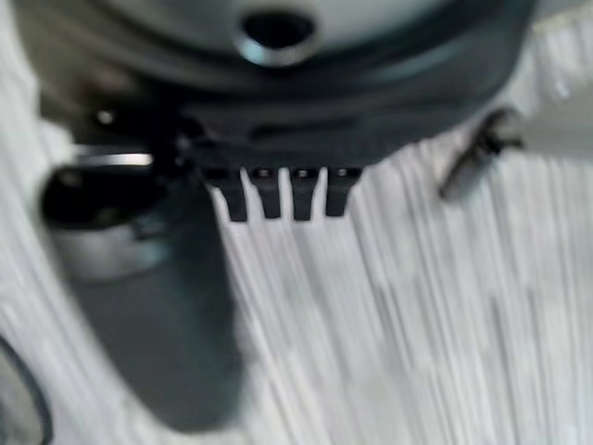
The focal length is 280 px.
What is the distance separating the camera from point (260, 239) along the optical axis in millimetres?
620

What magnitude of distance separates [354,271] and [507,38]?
0.586 metres

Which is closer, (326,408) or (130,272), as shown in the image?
(130,272)

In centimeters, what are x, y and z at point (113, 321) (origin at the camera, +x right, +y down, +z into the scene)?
(-6.9, 3.4, 10.7)

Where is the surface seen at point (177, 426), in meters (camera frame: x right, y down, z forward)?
(-0.070, 0.116, 0.167)

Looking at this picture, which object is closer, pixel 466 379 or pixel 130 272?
pixel 130 272

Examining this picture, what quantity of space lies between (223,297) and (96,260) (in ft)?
0.202

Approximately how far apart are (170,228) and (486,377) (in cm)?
87.5

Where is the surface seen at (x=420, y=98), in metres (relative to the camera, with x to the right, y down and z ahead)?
(0.021, -0.022, 0.046)

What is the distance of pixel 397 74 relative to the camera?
0.042 meters

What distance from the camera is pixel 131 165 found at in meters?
0.071

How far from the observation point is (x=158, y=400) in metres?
0.146

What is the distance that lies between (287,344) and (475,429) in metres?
0.557

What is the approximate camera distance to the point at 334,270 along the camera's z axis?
631mm

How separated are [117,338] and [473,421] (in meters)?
0.941

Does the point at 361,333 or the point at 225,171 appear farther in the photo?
the point at 361,333

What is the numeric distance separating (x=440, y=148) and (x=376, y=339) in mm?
453

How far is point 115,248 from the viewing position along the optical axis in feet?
0.289

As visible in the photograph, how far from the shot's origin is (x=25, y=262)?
2.017 ft

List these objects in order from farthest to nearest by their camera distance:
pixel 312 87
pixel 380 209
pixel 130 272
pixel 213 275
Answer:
pixel 380 209 → pixel 213 275 → pixel 130 272 → pixel 312 87

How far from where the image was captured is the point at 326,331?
2.232 ft

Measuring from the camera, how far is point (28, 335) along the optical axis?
2.220 feet

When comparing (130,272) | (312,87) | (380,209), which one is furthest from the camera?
(380,209)
